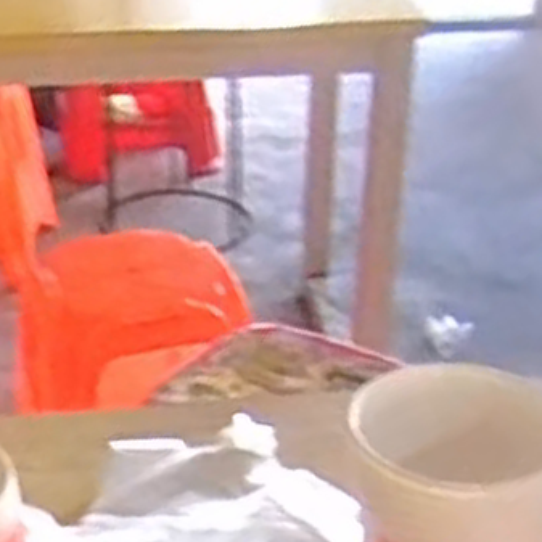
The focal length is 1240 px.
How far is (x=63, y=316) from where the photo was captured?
1708 millimetres

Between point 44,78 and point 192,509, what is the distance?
163.8 centimetres

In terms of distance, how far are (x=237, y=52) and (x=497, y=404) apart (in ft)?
4.197

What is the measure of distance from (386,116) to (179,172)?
1.206 metres

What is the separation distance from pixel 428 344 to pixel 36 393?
882mm

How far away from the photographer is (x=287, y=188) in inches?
111.95

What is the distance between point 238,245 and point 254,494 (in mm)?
2128

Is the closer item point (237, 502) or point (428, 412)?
point (428, 412)

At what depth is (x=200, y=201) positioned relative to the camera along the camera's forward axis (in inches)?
115.01

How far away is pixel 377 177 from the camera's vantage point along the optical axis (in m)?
1.902

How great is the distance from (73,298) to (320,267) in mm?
889

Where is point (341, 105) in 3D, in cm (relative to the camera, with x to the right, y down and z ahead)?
(12.5, -29.2, 227.3)

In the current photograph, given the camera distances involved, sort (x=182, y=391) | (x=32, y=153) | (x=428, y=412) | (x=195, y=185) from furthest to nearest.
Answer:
(x=195, y=185) → (x=32, y=153) → (x=182, y=391) → (x=428, y=412)

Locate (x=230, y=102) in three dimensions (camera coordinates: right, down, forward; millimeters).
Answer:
(-92, -378, 2868)

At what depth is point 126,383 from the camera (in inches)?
61.30

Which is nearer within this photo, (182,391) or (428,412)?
(428,412)

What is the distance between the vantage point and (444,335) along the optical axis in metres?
2.317

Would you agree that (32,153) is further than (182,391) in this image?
Yes

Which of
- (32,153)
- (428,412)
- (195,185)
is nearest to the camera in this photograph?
(428,412)

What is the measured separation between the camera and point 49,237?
2677 mm

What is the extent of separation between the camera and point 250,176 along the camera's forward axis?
2.889m

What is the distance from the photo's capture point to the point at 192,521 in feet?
2.422

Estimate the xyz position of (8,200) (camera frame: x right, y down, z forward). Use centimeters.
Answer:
(-53.5, -14.4, 254.8)
